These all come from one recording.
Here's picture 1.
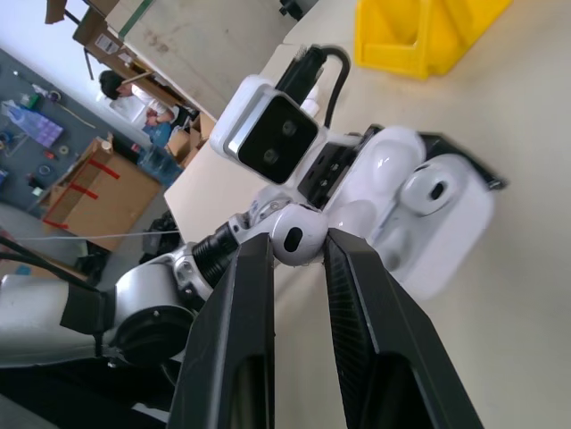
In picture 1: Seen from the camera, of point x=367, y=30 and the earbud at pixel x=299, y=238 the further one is point x=367, y=30.
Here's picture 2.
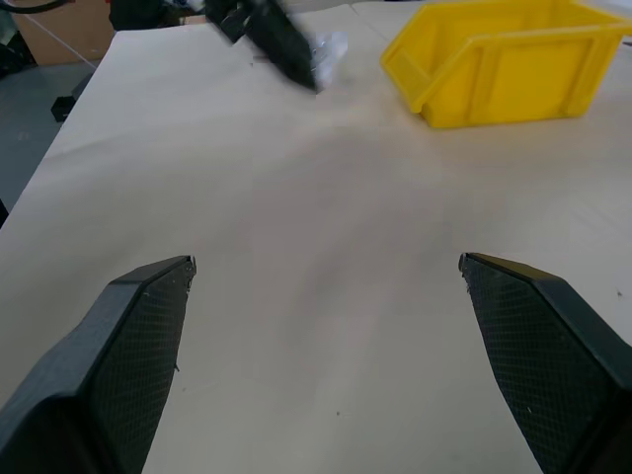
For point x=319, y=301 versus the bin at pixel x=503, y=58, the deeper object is the bin at pixel x=503, y=58.
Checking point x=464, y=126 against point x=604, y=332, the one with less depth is point x=604, y=332.
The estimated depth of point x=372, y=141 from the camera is 13.4 inches.
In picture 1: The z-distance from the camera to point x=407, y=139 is 6.1 inches.
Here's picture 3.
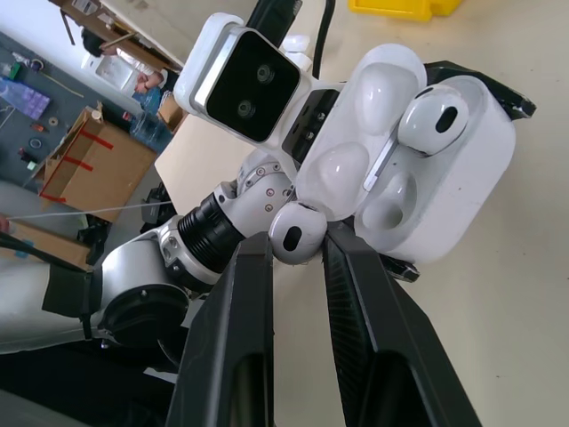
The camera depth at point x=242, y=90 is 5.9 inches.
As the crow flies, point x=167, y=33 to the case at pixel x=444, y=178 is 45.3 inches.
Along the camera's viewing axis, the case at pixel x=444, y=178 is 3.8 inches out.
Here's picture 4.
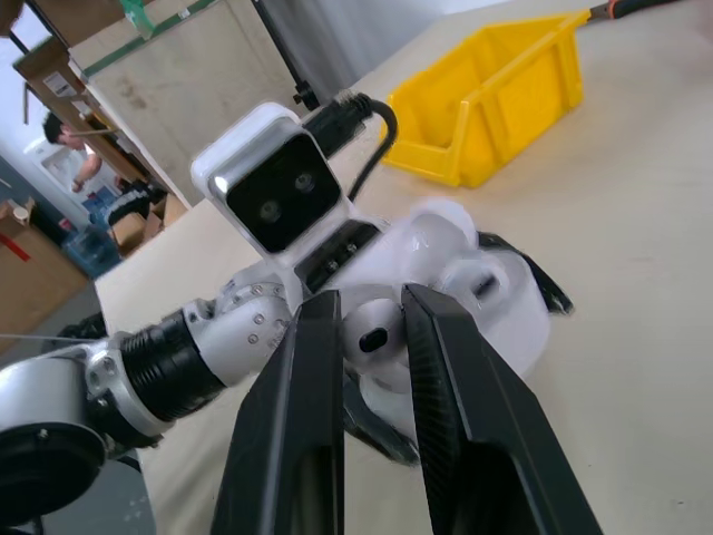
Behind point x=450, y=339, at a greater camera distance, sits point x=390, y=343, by 1.1 inches.
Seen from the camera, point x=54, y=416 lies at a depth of 8.4 inches.
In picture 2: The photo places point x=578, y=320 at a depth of 2.6 inches.
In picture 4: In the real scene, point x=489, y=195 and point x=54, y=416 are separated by 14.2 inches, point to point.
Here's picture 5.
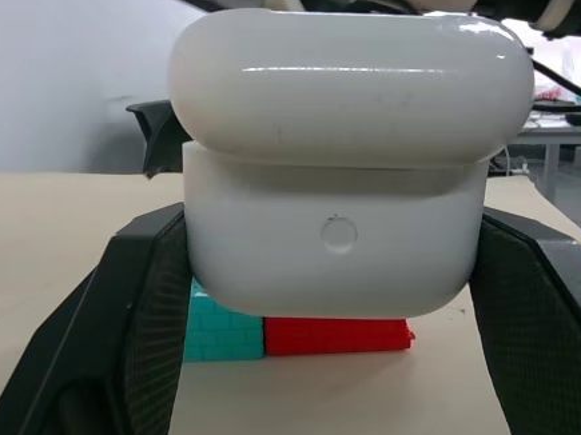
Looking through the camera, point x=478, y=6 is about 11.3 inches away.
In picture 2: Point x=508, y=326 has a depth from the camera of 3.2 inches.
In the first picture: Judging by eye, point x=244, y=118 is 7.5 inches from the camera.
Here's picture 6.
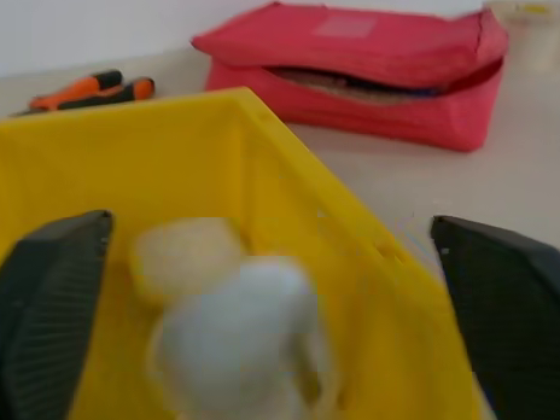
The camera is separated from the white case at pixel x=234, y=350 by 4.0 inches.
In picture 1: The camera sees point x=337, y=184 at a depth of 7.8 inches.
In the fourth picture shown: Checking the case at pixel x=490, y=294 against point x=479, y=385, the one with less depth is point x=479, y=385.
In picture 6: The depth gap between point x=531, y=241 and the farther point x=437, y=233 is 0.8 inches.
